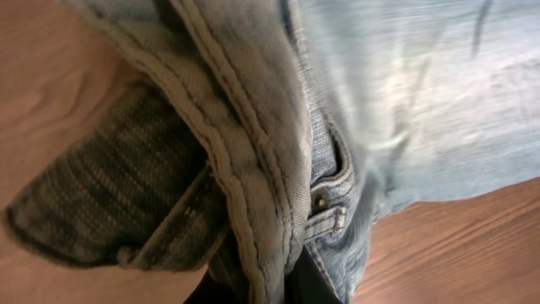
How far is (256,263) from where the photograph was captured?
7.2cm

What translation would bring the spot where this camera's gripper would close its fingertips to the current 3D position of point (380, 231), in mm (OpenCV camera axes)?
(122, 54, 208)

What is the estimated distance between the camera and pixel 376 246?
0.309 metres

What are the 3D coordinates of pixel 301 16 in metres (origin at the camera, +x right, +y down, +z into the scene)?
(0.023, -0.102, 0.205)

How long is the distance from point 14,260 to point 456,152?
43.1 cm

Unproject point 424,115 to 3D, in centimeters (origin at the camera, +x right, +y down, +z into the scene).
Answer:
(13.7, -3.3, 24.3)

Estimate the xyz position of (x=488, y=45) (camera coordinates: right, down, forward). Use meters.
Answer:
(0.183, -0.091, 0.228)

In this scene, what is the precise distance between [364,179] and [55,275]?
316 millimetres

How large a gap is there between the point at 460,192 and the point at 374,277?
140 millimetres

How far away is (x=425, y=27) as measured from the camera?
8.69 inches

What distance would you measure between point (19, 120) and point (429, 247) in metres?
0.424

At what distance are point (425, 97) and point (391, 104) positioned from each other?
3.1 centimetres

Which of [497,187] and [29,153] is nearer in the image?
[29,153]

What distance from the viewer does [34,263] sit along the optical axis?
26.2 centimetres

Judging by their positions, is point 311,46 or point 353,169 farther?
point 353,169

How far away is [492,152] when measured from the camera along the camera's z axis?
25.5 centimetres

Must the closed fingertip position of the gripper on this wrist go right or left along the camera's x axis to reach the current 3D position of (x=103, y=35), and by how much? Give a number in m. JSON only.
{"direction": "left", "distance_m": 0.121}

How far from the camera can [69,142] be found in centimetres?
22.6

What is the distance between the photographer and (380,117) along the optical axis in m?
0.240

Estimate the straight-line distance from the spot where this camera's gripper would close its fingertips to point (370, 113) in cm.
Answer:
18.0

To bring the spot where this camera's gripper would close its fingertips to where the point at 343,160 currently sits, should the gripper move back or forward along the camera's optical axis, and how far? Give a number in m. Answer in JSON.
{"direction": "forward", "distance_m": 0.147}

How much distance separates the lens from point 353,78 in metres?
0.227

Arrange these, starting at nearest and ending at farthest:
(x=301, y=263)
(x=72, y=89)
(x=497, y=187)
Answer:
1. (x=301, y=263)
2. (x=72, y=89)
3. (x=497, y=187)

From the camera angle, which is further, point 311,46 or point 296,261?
point 311,46

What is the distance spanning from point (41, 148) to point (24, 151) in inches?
0.56

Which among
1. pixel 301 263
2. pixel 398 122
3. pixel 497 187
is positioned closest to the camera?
pixel 301 263

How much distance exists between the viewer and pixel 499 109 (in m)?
0.244
